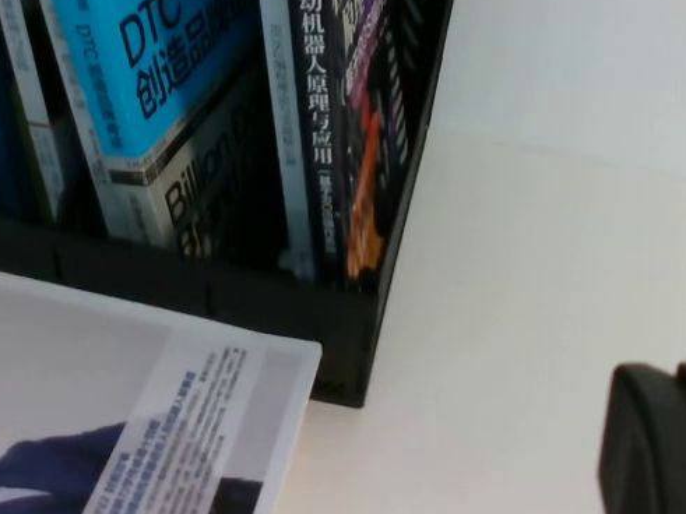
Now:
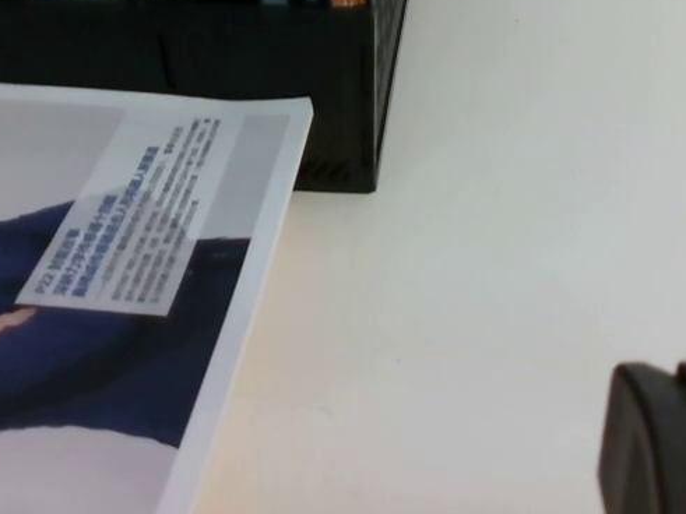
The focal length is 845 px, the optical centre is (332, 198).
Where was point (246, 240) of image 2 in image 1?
[259, 484]
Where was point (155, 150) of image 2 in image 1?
[193, 376]
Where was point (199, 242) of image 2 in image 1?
[222, 480]
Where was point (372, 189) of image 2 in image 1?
[360, 403]
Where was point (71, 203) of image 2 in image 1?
[124, 424]
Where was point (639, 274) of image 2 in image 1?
out of view
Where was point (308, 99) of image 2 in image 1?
[318, 344]
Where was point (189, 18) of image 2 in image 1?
[234, 276]
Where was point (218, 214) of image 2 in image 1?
[239, 453]
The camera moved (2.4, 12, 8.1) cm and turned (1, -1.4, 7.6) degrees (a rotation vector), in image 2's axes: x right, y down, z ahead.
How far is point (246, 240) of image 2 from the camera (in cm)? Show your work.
Match in image 1: (259, 484)
Lens distortion: small
With the camera's turn undone = (259, 484) rotated by (-1, 1.4, -7.6) degrees = (319, 506)
Shift in y = 506 - 240 = 266 px
Pixels from centre = 506 - 198 = 308 px
Depth = (focal length * move down - pixels from centre * move ahead) / shift = (845 * 12 - 308 * 8.1) / 266 = (10140 - 2494.8) / 266 = 7645.2 / 266 = 28.7 cm
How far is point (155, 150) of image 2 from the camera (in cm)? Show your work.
Match in image 1: (193, 376)
Lens distortion: small
With the camera's turn undone = (193, 376) rotated by (-1, 1.4, -7.6) degrees = (239, 406)
Shift in y = 406 - 150 = 256 px
Pixels from centre = 406 - 198 = 208 px
Depth = (focal length * move down - pixels from centre * move ahead) / shift = (845 * 12 - 208 * 8.1) / 256 = (10140 - 1684.8) / 256 = 8455.2 / 256 = 33.0 cm
